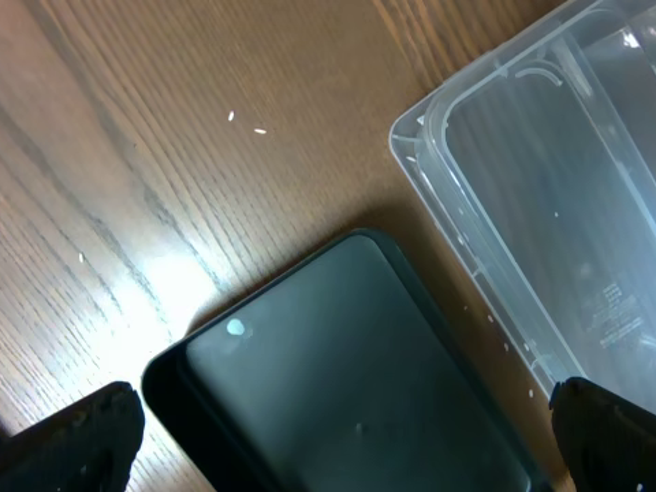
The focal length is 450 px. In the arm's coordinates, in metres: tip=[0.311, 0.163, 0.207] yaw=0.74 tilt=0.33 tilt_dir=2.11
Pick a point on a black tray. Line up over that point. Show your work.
Black tray: at (340, 369)
Where the gripper would land: (320, 253)
Error right in the picture ≈ 0.016 m
Error up in the picture ≈ -0.086 m
Picture right, in the arm's axes = (cos(yaw), sin(yaw)) = (cos(0.74), sin(0.74)) = (0.738, 0.674)
Picture up, in the arm's axes = (-sin(yaw), cos(yaw)) = (-0.674, 0.738)
Move = error right × picture right + error up × picture up = 0.016 × (0.738, 0.674) + (-0.086) × (-0.674, 0.738) = (0.070, -0.053) m
Goal = tip + move = (0.311, 0.163) + (0.070, -0.053) = (0.381, 0.110) m
Distance to move = √(0.070² + (-0.053)²) = 0.088 m
Lined up to begin with (within 0.02 m)? 0.088 ≥ 0.02, so no
